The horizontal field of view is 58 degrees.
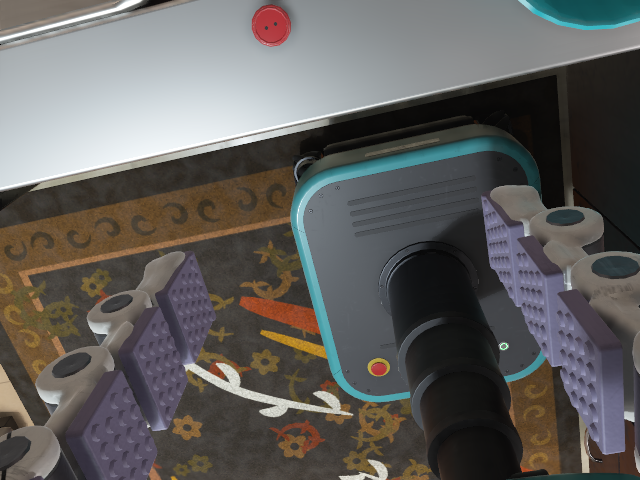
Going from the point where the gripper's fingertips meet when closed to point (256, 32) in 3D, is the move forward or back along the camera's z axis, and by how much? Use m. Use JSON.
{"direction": "forward", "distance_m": 0.197}

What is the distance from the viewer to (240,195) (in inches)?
53.17

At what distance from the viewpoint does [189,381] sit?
157.8cm

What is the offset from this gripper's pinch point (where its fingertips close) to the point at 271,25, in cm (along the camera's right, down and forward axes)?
(-3.4, -13.8, 19.6)

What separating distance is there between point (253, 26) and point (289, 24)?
21 mm

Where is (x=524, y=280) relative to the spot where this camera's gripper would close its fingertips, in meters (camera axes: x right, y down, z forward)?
(0.038, -0.002, -0.027)

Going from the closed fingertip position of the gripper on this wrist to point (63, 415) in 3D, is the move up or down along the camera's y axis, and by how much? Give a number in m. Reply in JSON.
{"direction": "down", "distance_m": 0.021}

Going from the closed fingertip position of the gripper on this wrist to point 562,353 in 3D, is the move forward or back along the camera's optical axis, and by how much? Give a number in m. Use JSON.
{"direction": "back", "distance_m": 0.043}

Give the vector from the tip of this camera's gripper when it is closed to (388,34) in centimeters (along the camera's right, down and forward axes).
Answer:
(3.6, -13.4, 20.0)

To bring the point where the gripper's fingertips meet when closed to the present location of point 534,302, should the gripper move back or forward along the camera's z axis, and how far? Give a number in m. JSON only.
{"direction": "back", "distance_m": 0.028}

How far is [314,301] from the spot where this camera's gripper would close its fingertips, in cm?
104.7

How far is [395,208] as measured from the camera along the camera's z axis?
3.596ft

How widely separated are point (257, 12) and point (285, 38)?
22 millimetres

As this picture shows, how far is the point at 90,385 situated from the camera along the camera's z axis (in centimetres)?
11.0

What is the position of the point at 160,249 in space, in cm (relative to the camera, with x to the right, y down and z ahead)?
(-38.8, 2.3, 141.5)

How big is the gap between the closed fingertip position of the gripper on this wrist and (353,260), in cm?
99.7

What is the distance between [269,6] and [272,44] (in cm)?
2.1

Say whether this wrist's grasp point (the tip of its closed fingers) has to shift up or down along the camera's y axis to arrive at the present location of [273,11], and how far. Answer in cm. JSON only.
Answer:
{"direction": "up", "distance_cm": 14.5}

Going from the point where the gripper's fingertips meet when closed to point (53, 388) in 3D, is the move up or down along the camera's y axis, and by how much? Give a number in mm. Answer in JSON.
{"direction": "down", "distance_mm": 18}

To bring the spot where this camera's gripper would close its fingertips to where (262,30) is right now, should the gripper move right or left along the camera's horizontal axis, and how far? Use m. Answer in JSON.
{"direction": "left", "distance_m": 0.040}
